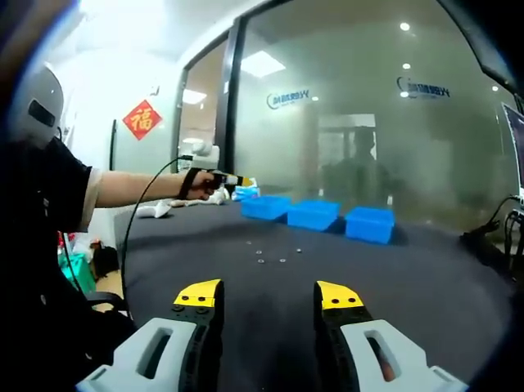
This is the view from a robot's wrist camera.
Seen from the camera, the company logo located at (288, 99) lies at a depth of 73.8cm.
